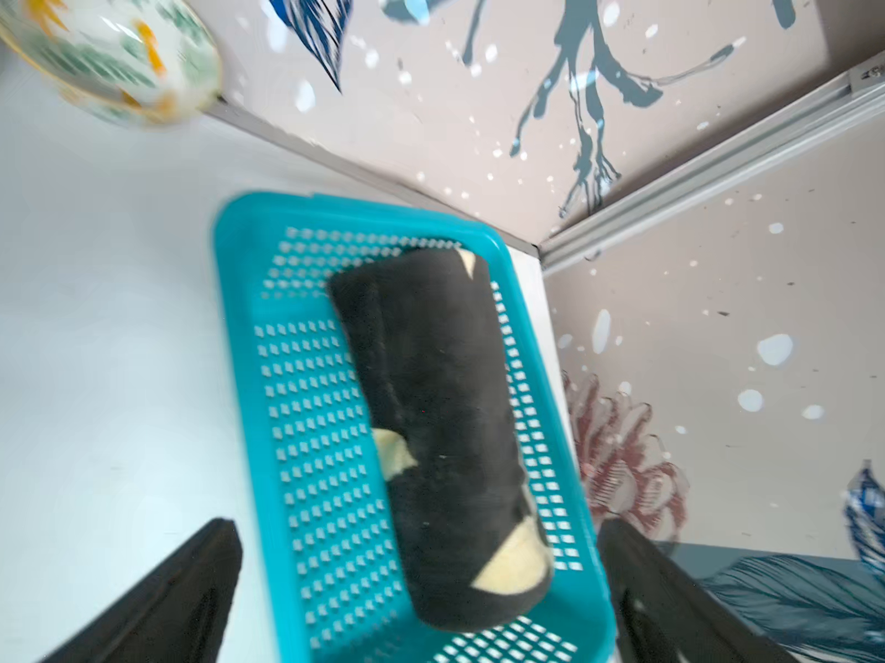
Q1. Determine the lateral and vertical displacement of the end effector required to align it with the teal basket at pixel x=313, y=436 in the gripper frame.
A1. 0.090 m to the left; 0.122 m down

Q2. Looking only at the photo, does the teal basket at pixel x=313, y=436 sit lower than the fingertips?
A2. no

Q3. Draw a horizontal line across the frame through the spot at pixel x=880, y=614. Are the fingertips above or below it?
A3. above

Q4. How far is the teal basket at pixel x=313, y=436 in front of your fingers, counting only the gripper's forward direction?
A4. 0.167 m

